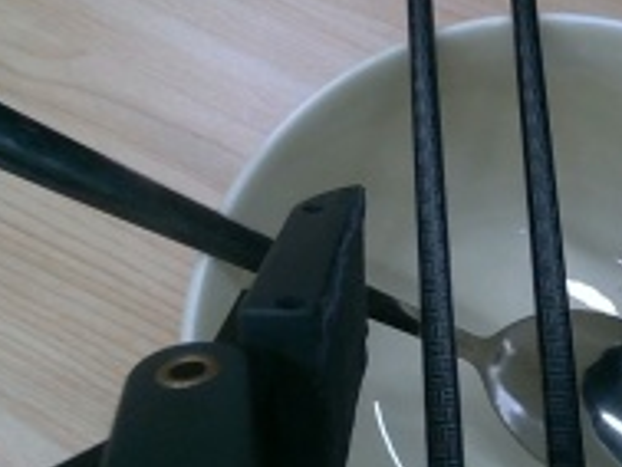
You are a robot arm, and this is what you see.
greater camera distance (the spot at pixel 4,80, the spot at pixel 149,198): The spot at pixel 4,80
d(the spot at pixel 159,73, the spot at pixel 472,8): 10cm
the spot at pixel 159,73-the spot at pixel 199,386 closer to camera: The spot at pixel 199,386
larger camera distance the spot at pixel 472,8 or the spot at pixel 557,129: The spot at pixel 472,8
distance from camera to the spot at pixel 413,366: 16cm
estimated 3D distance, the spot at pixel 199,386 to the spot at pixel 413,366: 10cm
